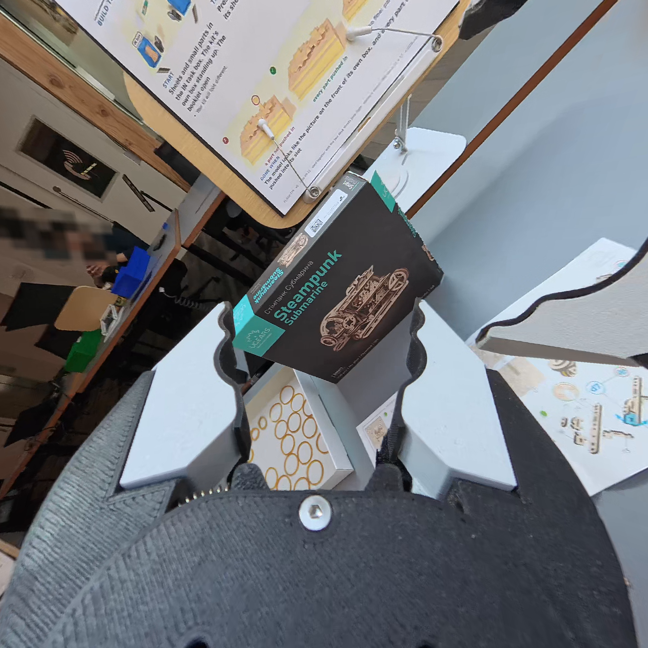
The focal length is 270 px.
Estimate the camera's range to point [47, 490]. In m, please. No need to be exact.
Approximately 3.33 m.
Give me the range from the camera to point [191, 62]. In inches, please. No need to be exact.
Approximately 11 in.
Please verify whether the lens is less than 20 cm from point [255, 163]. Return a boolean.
False
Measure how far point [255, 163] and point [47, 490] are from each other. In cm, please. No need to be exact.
Approximately 500 cm.
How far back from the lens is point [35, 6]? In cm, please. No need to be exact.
Approximately 241 cm.
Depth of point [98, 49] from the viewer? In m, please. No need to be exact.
Approximately 2.61 m.
